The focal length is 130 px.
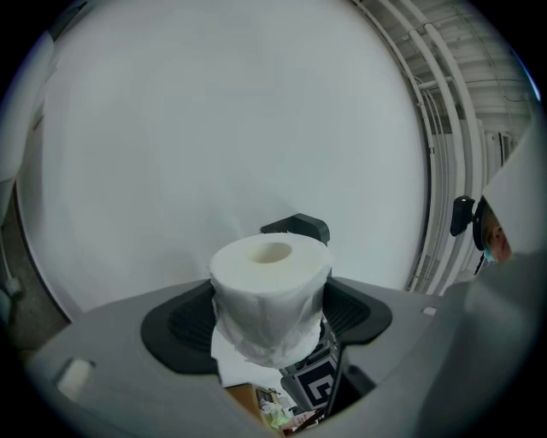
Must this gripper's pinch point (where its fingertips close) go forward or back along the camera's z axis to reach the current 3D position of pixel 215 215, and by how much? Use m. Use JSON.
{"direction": "forward", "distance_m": 0.129}

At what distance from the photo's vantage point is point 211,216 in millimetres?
236

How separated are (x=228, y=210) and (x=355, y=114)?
45.6cm

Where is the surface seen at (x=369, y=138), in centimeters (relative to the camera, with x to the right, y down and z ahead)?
(31.5, -26.4, 32.4)

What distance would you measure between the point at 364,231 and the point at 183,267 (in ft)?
1.78

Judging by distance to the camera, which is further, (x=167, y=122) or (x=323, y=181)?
(x=323, y=181)

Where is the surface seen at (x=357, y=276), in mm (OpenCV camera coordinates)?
(347, 239, 451)

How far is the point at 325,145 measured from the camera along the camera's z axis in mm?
280

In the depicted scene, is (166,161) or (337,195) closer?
(166,161)

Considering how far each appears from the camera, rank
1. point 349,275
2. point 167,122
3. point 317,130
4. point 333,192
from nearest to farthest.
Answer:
point 167,122
point 317,130
point 333,192
point 349,275

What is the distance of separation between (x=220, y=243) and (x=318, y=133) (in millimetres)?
336

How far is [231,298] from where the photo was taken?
59 mm

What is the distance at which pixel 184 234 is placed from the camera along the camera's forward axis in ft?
0.74

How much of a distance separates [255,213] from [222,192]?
7.8cm

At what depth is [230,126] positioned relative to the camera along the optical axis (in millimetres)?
209

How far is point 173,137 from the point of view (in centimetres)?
17.9

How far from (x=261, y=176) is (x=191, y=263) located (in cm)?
23.3

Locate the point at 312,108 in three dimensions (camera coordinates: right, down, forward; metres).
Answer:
(0.094, -0.265, 0.247)

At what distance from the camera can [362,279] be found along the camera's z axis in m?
0.47

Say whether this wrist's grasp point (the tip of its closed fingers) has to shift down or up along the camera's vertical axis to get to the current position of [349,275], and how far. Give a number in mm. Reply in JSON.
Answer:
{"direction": "down", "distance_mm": 163}

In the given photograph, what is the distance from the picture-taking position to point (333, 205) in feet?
1.07

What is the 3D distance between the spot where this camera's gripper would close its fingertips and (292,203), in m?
0.20

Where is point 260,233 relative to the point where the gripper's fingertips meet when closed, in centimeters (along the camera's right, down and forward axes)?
(-3.6, -2.3, 16.5)

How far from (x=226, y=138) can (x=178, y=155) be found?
0.10 m

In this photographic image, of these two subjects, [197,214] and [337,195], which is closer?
[197,214]

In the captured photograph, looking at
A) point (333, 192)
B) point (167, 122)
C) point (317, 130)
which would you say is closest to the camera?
point (167, 122)

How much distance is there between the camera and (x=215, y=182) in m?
0.23
